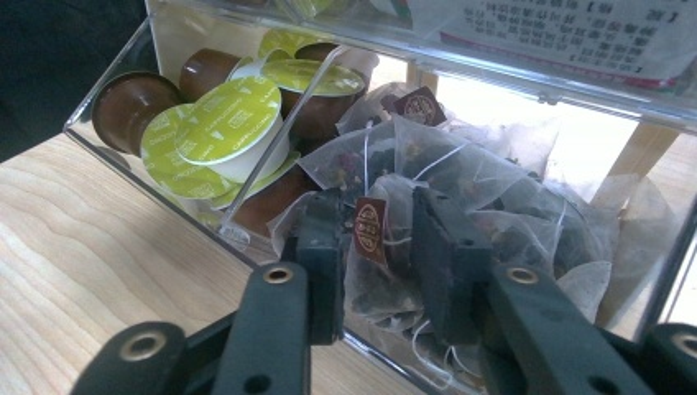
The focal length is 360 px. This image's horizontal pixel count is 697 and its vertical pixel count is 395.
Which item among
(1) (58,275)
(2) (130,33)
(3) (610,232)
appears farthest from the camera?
(2) (130,33)

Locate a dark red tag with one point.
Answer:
(370,224)

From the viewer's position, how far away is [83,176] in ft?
0.944

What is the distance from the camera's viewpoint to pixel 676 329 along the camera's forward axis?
0.055 meters

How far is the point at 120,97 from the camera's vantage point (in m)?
0.196

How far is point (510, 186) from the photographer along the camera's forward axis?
5.49 inches

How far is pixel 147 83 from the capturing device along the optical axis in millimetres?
203

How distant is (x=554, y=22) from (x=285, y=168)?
115 mm

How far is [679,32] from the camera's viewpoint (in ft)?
0.223

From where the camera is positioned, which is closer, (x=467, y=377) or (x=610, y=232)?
(x=467, y=377)

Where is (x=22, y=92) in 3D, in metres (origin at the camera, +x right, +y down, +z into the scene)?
(-0.763, -0.247, 0.832)

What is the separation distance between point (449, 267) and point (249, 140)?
104 mm

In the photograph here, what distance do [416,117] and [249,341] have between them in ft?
0.453

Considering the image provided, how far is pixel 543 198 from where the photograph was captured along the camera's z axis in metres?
0.135

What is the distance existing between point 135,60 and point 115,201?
0.112 metres

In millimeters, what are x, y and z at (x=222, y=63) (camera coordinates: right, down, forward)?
(-73, -80, 210)

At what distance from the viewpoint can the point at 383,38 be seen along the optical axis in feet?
0.399

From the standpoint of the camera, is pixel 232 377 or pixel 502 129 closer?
pixel 232 377
